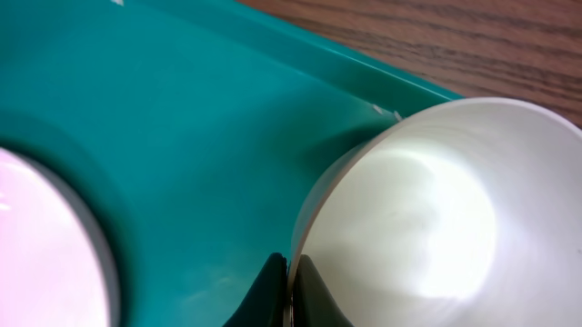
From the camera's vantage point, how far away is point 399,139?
0.395ft

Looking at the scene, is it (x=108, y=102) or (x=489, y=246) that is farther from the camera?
(x=108, y=102)

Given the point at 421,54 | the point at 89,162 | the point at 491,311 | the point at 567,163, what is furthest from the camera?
the point at 89,162

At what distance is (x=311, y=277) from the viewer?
0.075 metres

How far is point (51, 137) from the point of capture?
173mm

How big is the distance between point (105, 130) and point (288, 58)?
112 millimetres

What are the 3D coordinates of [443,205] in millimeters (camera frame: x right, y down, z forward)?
(70, 20, 132)

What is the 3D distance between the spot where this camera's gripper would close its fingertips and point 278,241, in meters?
0.067

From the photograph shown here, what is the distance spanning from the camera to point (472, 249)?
0.134 meters

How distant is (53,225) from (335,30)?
19.4cm

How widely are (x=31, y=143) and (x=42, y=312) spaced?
4.05 inches

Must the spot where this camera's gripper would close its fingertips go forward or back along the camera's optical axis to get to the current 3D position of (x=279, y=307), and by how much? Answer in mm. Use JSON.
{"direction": "back", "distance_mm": 29}

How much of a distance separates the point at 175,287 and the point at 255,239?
5.6 cm

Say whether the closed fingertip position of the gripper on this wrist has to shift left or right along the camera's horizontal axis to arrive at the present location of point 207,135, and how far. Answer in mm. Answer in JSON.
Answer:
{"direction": "left", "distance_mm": 44}

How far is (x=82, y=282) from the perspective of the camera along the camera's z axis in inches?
6.78

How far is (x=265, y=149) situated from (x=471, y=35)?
0.391 ft

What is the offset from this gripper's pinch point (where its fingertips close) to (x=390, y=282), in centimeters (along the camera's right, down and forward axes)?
(4.8, 2.2, 4.3)

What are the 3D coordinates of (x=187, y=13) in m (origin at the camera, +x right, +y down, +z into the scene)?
(-0.054, -0.079, 0.156)

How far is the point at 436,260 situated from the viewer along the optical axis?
0.447 feet

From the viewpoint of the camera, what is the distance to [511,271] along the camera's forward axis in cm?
12.6

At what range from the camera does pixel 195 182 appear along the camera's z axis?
165mm

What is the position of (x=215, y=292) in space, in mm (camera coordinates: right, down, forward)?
(-42, 74, 167)

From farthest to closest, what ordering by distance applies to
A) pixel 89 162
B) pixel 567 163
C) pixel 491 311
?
pixel 89 162, pixel 491 311, pixel 567 163

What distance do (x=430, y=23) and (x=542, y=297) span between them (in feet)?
0.433

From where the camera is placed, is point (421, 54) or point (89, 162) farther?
point (89, 162)

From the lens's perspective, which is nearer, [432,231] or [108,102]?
[432,231]

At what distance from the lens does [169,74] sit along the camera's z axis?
16.2cm
